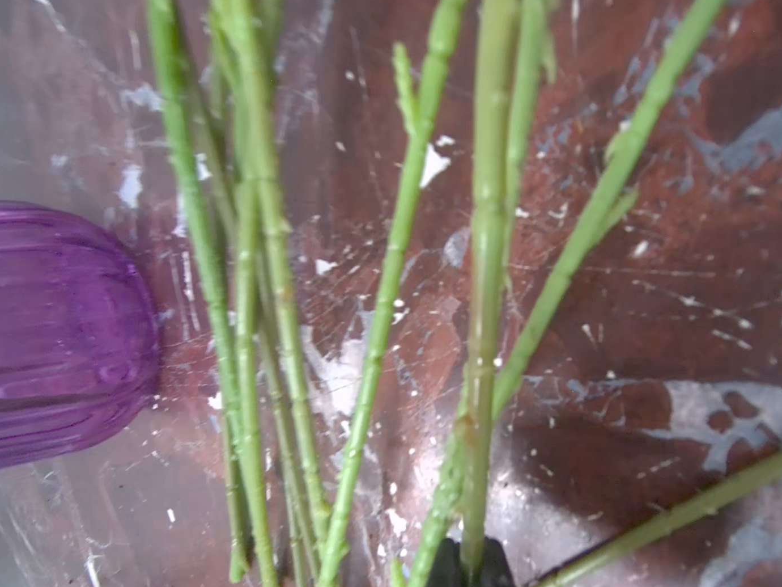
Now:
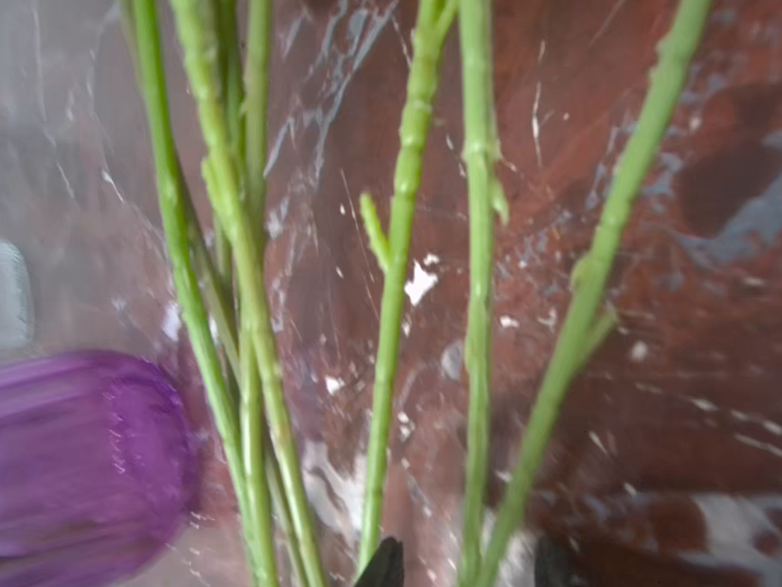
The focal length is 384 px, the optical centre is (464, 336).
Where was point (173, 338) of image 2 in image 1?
[131, 204]
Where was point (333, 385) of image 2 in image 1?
[323, 267]
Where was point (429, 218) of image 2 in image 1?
[449, 95]
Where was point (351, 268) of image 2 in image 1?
[354, 143]
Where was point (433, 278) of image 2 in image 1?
[446, 161]
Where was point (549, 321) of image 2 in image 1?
[560, 214]
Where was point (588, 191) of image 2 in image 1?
[618, 86]
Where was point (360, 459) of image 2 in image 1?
[348, 341]
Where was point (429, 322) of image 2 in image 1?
[435, 208]
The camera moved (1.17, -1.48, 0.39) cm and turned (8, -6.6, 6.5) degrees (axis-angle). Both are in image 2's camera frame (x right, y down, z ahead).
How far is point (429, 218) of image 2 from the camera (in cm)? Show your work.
In image 1: (449, 95)
Lens distortion: small, but non-square pixels can throw off triangulation
Depth ≈ 10.6 cm
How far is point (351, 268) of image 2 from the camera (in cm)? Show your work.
In image 1: (354, 143)
Lens distortion: small, but non-square pixels can throw off triangulation
Depth ≈ 12.4 cm
